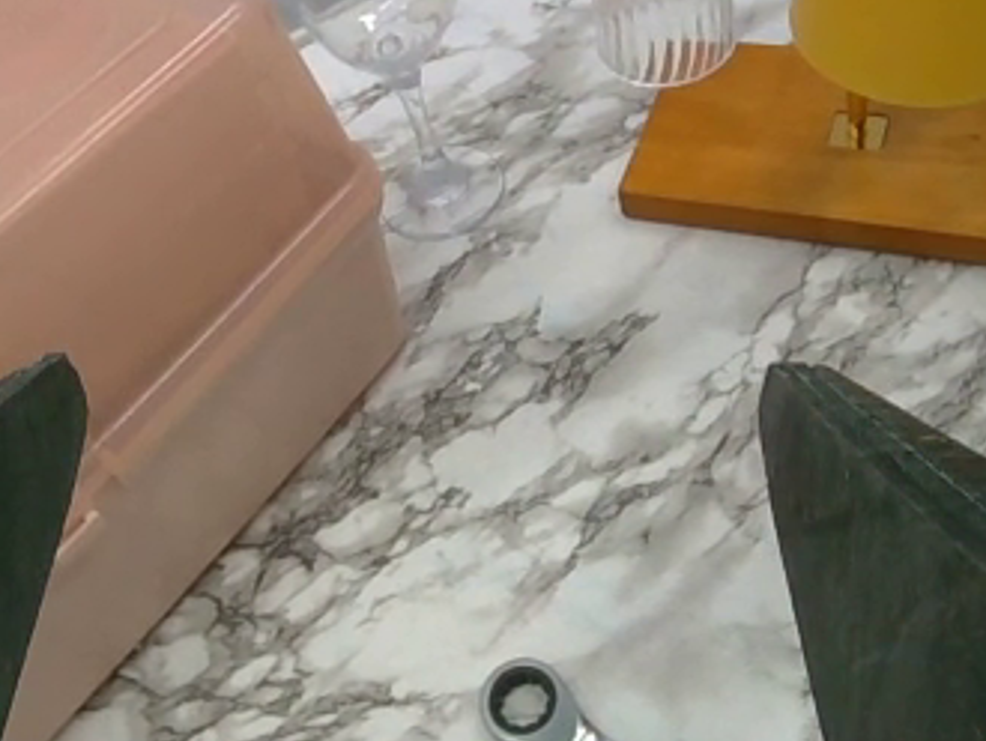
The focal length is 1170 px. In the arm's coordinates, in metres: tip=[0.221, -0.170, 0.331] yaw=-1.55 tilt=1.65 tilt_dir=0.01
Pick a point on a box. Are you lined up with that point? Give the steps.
Box: at (61, 138)
Spot straight below the gripper: below the image
Error right in the image ≈ -0.159 m
Error up in the image ≈ 0.209 m
Image right, in the arm's axes = (cos(yaw), sin(yaw)) = (cos(-1.55), sin(-1.55)) = (0.021, -1.000)
Image up, in the arm's axes = (-sin(yaw), cos(yaw)) = (1.000, 0.021)
Move = error right * image right + error up * image up = -0.159 * (0.021, -1.000) + 0.209 * (1.000, 0.021) = (0.206, 0.163) m
Target = tip + move = (0.221, -0.170) + (0.206, 0.163) = (0.427, -0.007) m
Length of the move = sqrt(0.206^2 + 0.163^2) = 0.263 m
Lined up (within 0.02 m)? 0.263 >= 0.02, so no
